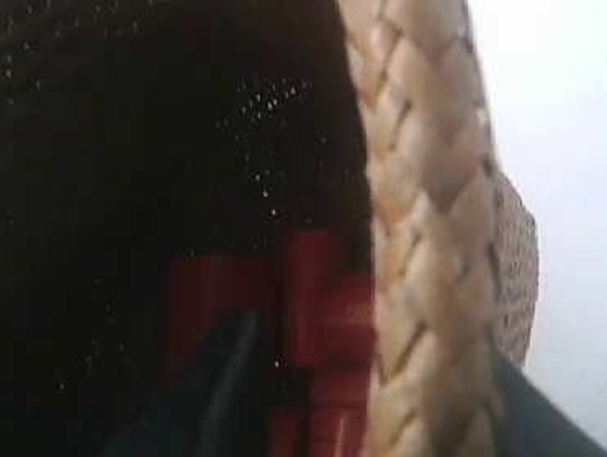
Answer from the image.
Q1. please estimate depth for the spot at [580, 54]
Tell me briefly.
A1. Roughly 50.4 cm from the viewpoint.

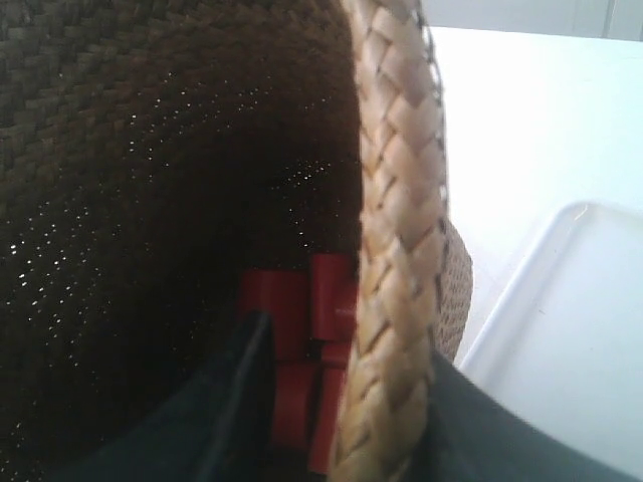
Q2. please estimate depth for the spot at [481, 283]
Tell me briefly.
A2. Roughly 41.4 cm from the viewpoint.

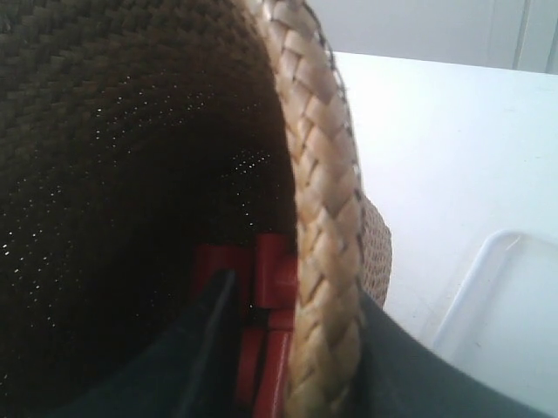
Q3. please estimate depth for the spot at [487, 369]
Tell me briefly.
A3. Roughly 32.6 cm from the viewpoint.

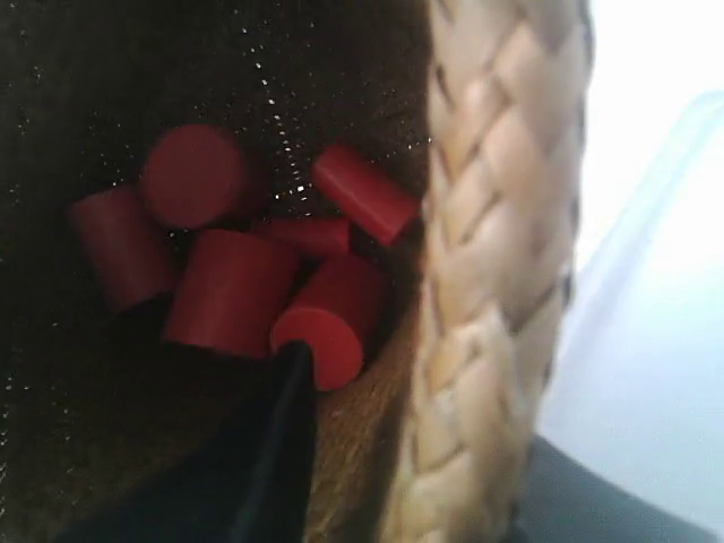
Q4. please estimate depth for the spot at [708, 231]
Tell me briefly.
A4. Roughly 33.1 cm from the viewpoint.

